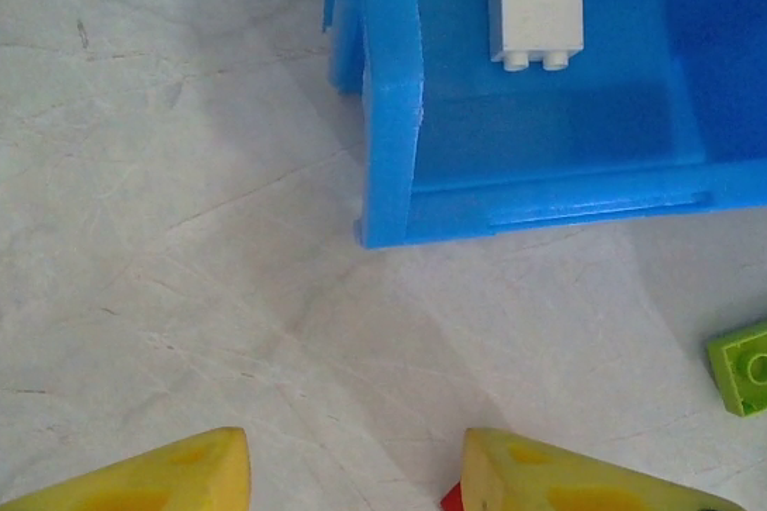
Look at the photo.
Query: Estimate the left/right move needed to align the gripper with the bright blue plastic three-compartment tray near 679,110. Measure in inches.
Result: About 5.3 inches right, I think.
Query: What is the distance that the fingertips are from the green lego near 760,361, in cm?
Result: It's 21.9 centimetres.
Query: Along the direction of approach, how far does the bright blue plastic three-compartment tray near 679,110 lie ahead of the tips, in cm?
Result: Roughly 15.8 centimetres.
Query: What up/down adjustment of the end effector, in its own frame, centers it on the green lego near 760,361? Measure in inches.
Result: Go 2.8 inches down.
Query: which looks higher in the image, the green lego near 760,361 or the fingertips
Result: The green lego near 760,361 is higher in the image.
